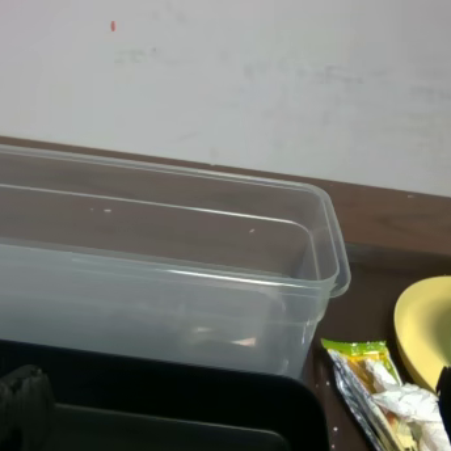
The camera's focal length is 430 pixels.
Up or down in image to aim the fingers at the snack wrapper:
down
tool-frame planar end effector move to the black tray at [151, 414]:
2.2 in left, then 5.6 in down
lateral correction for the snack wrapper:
3.5 in right
